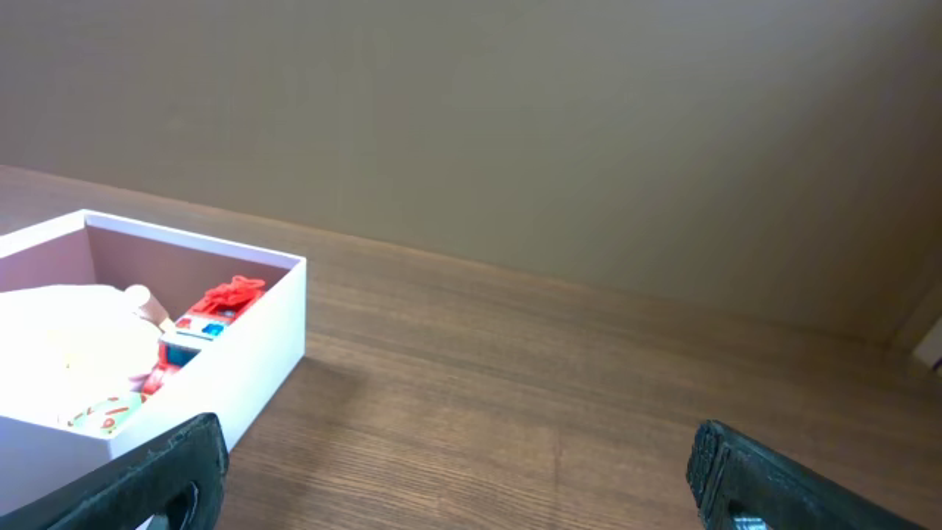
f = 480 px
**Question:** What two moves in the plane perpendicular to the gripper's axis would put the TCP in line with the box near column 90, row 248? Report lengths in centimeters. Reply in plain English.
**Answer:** It's 30.8cm to the left and 7.7cm down in the gripper's frame.

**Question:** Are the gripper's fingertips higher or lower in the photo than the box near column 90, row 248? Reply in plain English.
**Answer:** The gripper's fingertips are lower in the photo.

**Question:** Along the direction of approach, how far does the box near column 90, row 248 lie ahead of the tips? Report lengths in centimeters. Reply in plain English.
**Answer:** The box near column 90, row 248 is 28.1cm ahead.

